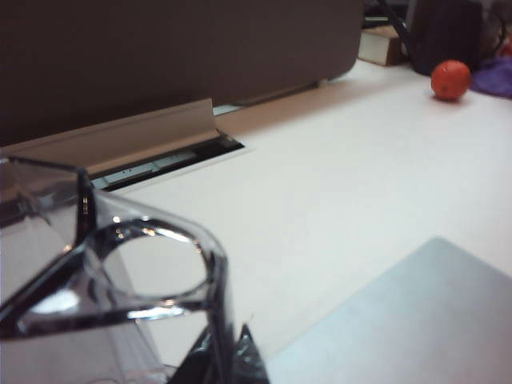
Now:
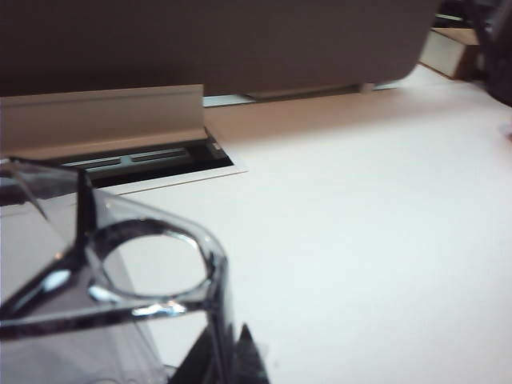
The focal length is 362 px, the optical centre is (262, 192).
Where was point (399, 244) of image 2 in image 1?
[366, 170]
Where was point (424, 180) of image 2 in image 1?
[376, 134]
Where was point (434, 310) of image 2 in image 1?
[393, 197]
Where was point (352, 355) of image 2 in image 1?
[350, 222]
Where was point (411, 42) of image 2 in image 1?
[348, 44]
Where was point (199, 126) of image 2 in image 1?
[212, 128]
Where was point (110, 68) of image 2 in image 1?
[148, 97]
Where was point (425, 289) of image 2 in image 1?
[386, 188]
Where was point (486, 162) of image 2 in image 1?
[416, 116]
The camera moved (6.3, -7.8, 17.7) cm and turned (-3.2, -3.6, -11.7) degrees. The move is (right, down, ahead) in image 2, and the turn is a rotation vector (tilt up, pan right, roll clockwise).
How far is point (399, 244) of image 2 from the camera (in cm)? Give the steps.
Match in image 1: (366, 170)
Lens distortion: small
With the camera's turn undone = (366, 170) rotated by (3.2, 3.6, 11.7) degrees = (396, 174)
Shift in y = 174 - 244 = -70 px
Pixels from centre = 174 - 192 = -18 px
Depth = (focal length * move down - pixels from centre * move ahead) / shift = (362 * (-7.8) - (-18) * 17.7) / (-70) = (-2823.6 - (-318.6)) / (-70) = -2505 / (-70) = 35.8 cm
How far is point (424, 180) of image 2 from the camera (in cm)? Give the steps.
Match in image 1: (376, 134)
Lens distortion: small
With the camera's turn undone = (376, 134) rotated by (3.2, 3.6, 11.7) degrees = (414, 139)
Shift in y = 139 - 180 = -41 px
Pixels from centre = 139 - 192 = -53 px
Depth = (focal length * move down - pixels from centre * move ahead) / shift = (362 * (-7.8) - (-53) * 17.7) / (-41) = (-2823.6 - (-938.1)) / (-41) = -1885.5 / (-41) = 46.0 cm
